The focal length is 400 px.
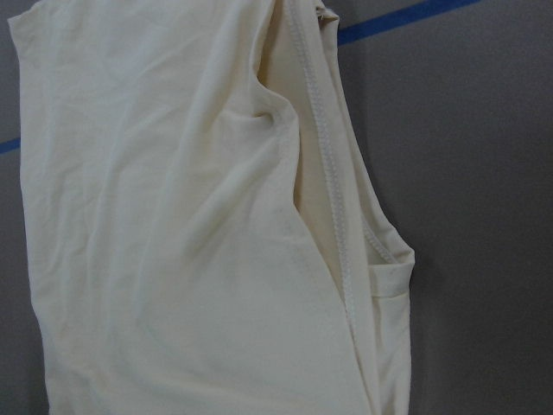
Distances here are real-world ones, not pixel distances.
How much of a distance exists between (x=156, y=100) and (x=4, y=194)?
20.4 centimetres

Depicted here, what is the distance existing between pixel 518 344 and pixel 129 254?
25.9 cm

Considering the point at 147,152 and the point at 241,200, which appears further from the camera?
the point at 147,152

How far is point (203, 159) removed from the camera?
27.8 centimetres

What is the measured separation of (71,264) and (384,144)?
0.266 meters

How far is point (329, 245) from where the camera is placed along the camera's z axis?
0.245 metres

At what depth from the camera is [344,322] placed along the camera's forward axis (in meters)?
0.239

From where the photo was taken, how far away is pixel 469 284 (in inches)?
8.58

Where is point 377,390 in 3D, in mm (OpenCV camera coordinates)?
(56, 104, 225)

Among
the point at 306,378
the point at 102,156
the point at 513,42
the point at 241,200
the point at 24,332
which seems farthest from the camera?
the point at 24,332

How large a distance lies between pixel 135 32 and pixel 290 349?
256 millimetres

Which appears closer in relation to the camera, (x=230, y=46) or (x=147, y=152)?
(x=230, y=46)

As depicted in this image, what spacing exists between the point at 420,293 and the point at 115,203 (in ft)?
0.751

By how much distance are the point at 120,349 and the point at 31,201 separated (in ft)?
0.507

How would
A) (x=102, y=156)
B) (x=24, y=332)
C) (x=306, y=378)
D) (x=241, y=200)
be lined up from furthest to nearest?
(x=24, y=332)
(x=102, y=156)
(x=241, y=200)
(x=306, y=378)

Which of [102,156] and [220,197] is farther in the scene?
[102,156]

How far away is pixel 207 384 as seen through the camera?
0.275 meters

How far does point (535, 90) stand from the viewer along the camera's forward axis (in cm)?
20.8

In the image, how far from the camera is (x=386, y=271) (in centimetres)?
22.7

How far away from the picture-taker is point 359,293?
0.769ft

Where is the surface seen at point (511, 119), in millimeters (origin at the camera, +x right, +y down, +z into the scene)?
(125, -46, 212)

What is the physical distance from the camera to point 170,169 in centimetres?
28.6

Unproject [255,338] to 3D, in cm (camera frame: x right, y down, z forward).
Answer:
(-1.5, 8.7, 26.3)
